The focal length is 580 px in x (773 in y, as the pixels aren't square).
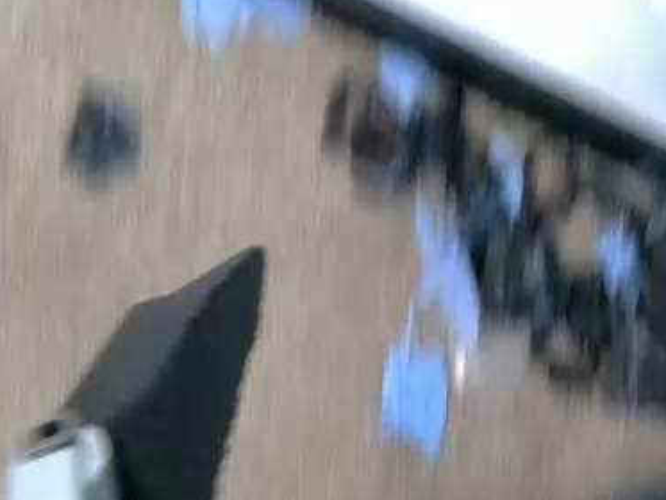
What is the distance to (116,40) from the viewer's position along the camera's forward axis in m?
0.50

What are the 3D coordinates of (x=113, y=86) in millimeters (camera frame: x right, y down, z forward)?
(-171, -96, 485)

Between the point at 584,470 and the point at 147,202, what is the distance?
0.38 metres

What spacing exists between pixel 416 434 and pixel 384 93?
22.1cm

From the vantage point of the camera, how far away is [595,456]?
1.487 ft

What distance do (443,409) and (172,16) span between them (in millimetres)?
330

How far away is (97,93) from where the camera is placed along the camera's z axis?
481mm

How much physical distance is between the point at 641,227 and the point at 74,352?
479mm

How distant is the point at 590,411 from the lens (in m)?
0.46

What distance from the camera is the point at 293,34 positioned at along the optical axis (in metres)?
0.52

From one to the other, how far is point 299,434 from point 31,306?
0.20 metres

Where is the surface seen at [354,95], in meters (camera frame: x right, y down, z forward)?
(0.020, -0.100, 0.509)

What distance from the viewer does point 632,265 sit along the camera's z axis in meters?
0.50

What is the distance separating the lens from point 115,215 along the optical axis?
0.46 meters

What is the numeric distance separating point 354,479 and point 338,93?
243 mm

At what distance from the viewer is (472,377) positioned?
455 millimetres

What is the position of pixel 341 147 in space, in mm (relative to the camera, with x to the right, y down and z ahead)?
(9, -64, 496)

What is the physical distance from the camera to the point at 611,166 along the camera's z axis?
509 mm
